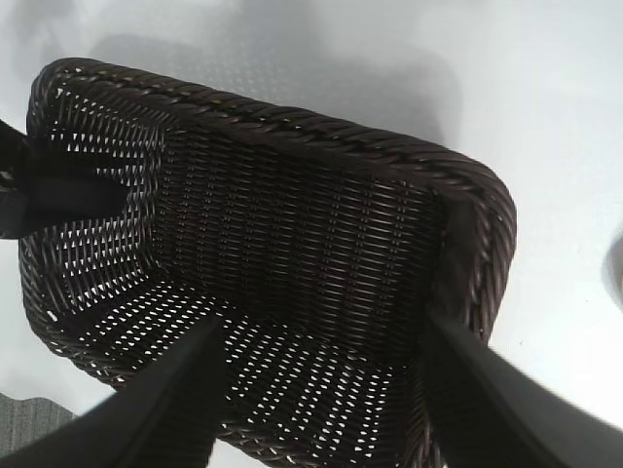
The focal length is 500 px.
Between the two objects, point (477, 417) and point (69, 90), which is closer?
point (477, 417)

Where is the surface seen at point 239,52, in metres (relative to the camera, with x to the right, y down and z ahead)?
(-0.050, -0.114, 0.335)

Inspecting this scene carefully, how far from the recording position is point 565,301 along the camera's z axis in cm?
28.8

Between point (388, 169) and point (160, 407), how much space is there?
0.155 m

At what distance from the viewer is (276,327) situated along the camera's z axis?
1.128ft

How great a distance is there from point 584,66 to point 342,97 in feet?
0.445

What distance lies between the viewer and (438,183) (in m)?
0.207

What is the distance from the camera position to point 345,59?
31.3 centimetres

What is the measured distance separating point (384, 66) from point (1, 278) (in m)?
0.355

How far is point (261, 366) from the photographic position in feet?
1.025

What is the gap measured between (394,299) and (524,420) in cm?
24.6

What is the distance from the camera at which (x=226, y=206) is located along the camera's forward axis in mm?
347

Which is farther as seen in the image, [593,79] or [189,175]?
[189,175]

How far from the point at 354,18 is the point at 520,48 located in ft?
0.323

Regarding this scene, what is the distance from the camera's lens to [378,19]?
0.304 m

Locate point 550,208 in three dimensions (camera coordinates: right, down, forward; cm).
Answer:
(13.4, -0.9, 28.5)

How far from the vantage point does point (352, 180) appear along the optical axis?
1.041 feet

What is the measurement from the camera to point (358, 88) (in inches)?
12.29

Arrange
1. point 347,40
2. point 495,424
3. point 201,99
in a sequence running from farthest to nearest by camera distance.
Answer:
point 347,40, point 201,99, point 495,424

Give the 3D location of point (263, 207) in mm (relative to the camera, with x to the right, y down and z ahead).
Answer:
(-35, -11, 339)

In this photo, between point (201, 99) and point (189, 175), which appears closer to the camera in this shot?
point (201, 99)

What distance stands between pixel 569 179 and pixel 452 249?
7.6cm

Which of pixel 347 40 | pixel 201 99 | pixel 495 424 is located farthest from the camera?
pixel 347 40
